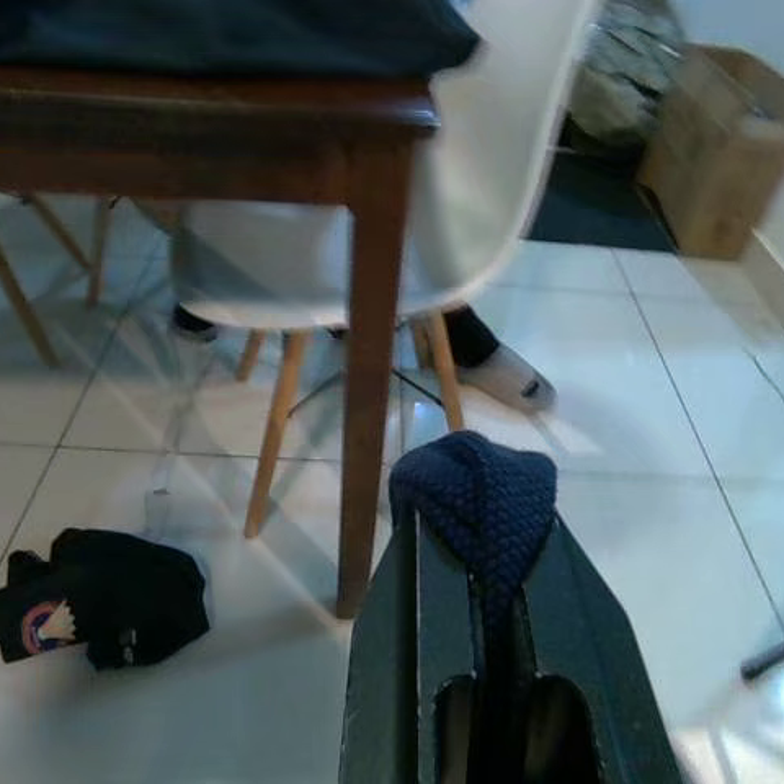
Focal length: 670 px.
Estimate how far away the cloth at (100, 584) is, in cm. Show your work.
True span ≈ 17.3 cm
Edges: (96, 667), (103, 531)
Span in the image = √((103 - 96)² + (667 - 531)²) = 136 px
Distance from the camera = focal length · true span / span in the image = 670 · 17.3 / 136 = 85.2 cm
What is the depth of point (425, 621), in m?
0.073
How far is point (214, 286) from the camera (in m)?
0.791
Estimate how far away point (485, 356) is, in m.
1.267
